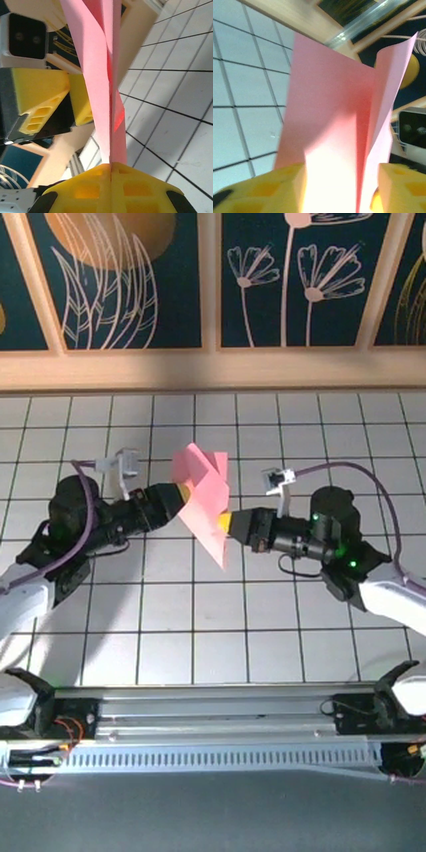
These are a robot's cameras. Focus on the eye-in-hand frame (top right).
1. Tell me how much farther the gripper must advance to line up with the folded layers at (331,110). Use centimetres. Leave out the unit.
3.0
